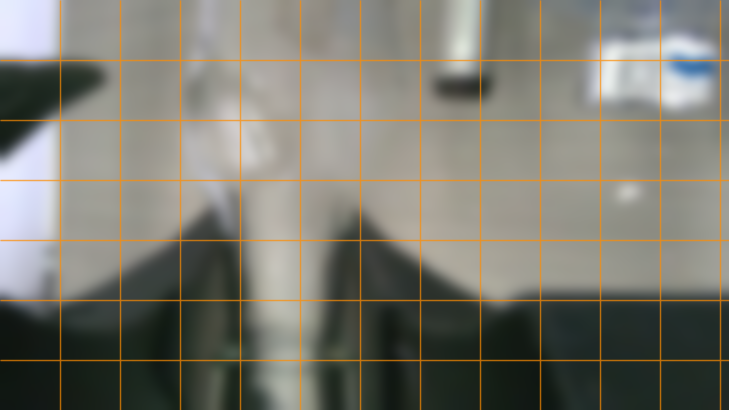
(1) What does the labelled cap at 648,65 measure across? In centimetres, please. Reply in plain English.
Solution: I'd say 2.1 centimetres.
